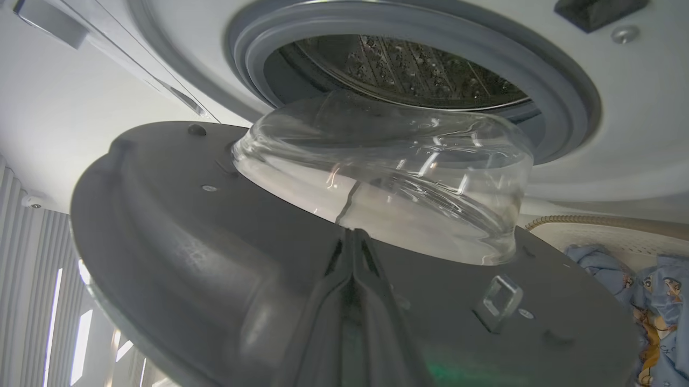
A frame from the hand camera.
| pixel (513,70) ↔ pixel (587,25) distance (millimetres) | 48 |
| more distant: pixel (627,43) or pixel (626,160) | pixel (626,160) |
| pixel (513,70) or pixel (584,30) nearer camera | pixel (584,30) |
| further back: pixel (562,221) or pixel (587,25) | pixel (562,221) |
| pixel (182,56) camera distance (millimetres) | 268 |
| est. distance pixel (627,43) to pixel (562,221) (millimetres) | 434 |
